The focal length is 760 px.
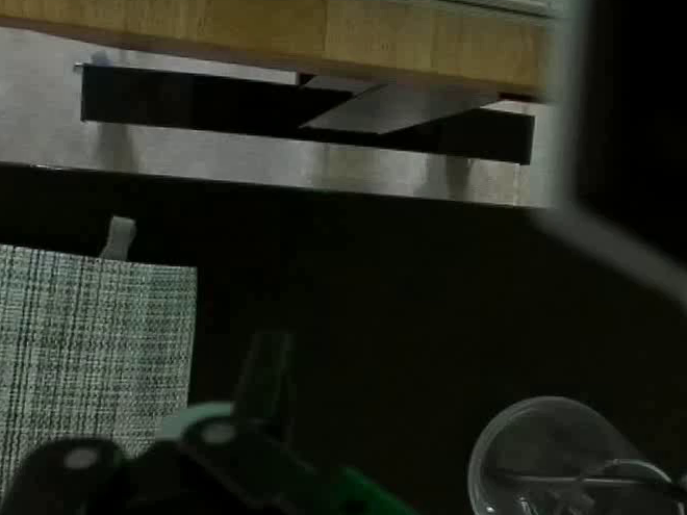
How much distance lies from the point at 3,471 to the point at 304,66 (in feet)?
0.88

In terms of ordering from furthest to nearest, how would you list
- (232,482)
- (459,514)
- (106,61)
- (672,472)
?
(106,61), (672,472), (459,514), (232,482)

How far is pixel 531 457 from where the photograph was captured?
42.5 centimetres

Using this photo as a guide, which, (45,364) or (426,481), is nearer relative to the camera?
(45,364)

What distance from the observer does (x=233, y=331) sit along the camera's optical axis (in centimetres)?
41.5

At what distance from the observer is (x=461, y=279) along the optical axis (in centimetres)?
44.2

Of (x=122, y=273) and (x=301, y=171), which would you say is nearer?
(x=122, y=273)

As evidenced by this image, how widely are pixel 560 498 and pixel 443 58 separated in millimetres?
258

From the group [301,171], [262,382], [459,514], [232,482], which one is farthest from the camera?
[301,171]

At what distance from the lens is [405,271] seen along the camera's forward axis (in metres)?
0.43

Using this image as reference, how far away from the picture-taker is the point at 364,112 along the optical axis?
75.8 centimetres

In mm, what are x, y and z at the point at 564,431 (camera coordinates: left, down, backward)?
(-124, 98, -424)

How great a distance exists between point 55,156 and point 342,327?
76.0 cm

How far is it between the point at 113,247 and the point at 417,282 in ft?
0.55

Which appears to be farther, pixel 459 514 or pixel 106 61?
pixel 106 61

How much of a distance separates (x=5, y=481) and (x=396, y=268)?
9.07 inches

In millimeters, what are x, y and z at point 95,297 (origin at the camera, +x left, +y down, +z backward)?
(123, 20, -381)

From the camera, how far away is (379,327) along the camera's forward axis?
0.43 meters

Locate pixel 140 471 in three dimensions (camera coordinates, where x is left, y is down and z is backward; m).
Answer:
(0.030, 0.032, -0.112)

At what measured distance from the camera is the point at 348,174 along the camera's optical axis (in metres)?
1.14

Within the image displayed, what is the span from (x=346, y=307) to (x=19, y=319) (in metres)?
0.17

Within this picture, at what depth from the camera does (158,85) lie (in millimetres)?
999

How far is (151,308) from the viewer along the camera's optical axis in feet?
1.28
